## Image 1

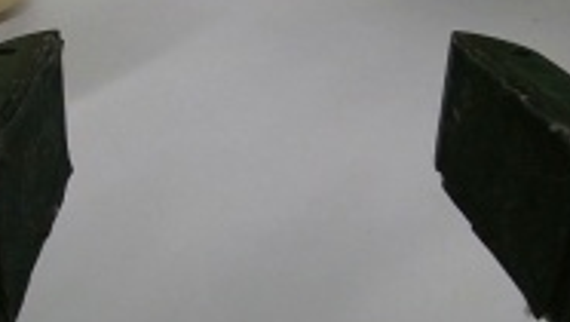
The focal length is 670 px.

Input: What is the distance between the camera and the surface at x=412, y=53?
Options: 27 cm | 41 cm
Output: 27 cm
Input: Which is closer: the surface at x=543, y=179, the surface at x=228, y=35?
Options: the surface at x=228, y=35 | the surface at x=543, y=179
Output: the surface at x=543, y=179
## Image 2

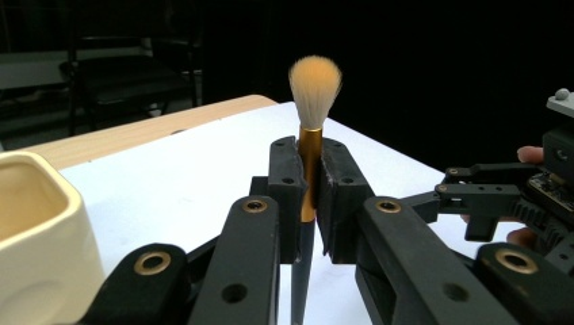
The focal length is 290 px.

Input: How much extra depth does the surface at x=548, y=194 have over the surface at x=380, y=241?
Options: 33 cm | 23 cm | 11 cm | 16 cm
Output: 11 cm
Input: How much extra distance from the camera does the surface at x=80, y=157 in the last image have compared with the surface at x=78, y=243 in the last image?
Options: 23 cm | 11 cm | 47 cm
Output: 23 cm
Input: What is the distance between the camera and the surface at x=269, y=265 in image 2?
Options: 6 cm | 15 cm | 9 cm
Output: 6 cm
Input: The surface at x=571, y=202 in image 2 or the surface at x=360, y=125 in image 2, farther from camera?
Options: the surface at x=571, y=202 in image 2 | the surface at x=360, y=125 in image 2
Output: the surface at x=360, y=125 in image 2
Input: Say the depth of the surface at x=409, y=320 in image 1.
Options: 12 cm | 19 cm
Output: 19 cm
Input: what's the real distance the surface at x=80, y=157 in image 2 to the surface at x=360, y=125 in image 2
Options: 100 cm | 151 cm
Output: 100 cm
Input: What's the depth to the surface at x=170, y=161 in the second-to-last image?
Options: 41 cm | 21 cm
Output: 21 cm
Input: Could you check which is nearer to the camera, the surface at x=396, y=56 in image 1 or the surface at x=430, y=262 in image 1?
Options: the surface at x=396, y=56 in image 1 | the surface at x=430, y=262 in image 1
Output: the surface at x=430, y=262 in image 1
